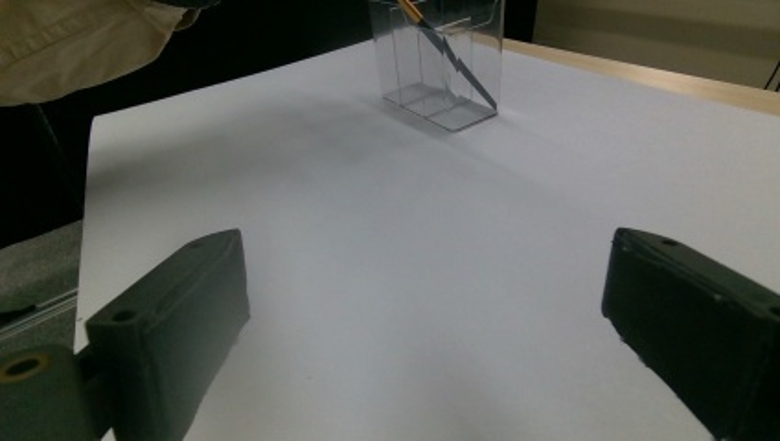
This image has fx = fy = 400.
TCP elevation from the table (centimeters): 9.2
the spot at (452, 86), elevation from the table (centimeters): 4.1
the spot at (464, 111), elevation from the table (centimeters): 1.6
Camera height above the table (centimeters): 16.7
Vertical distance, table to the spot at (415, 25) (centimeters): 8.6
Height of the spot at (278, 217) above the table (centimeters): 0.0
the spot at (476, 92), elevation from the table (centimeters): 3.0
